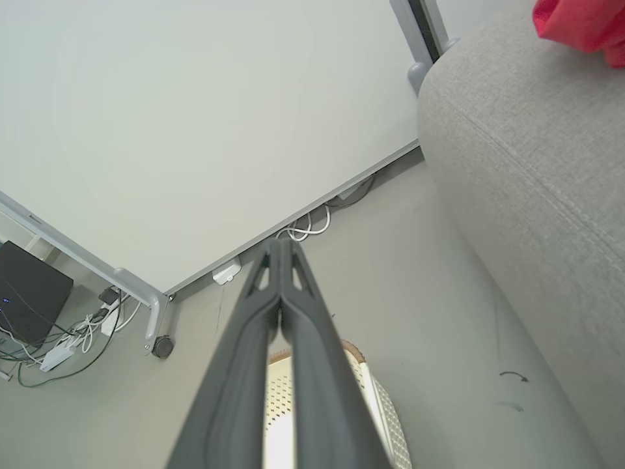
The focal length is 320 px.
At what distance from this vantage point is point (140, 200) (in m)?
0.772

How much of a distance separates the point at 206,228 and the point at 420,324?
22.97 inches

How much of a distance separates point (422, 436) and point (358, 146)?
0.586 m

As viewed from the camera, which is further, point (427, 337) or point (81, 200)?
point (81, 200)

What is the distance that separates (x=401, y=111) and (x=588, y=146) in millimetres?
563

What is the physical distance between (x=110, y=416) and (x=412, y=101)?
1.170 meters

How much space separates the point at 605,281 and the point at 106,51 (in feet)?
2.518

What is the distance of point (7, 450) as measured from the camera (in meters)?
1.060

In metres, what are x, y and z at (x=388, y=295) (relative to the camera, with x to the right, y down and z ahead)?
(0.149, 0.119, 0.643)

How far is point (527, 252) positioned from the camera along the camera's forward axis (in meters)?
0.249

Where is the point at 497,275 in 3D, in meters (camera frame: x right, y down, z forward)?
(0.207, 0.046, 0.373)

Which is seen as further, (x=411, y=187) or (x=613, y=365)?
(x=411, y=187)

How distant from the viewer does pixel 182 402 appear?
751mm

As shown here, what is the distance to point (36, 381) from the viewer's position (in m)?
1.292

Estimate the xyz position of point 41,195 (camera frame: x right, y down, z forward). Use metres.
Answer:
(-0.674, -0.097, 0.720)

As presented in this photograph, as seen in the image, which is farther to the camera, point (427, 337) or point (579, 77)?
point (427, 337)

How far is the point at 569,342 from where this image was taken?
0.748ft

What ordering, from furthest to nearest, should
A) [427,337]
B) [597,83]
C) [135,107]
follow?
[135,107] → [427,337] → [597,83]

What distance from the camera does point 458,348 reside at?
1.689 feet

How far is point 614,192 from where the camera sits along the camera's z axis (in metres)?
0.190

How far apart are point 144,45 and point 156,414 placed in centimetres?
85.4

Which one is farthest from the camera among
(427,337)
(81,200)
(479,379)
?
(81,200)

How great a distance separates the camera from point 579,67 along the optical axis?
0.246 metres
